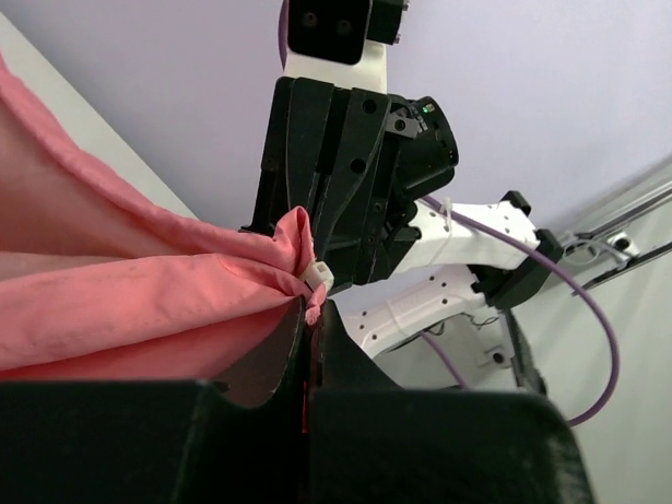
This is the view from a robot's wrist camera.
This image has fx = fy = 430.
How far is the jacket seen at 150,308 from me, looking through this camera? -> roughly 147 millimetres
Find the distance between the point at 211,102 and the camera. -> roughly 686 millimetres
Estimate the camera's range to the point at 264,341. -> roughly 102 millimetres
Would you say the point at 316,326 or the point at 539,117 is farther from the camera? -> the point at 539,117
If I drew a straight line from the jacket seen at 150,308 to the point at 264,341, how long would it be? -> roughly 66 millimetres
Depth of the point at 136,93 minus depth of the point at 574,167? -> roughly -136 millimetres
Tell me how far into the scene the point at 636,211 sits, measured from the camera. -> roughly 818 millimetres
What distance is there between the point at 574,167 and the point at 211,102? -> roughly 665 millimetres
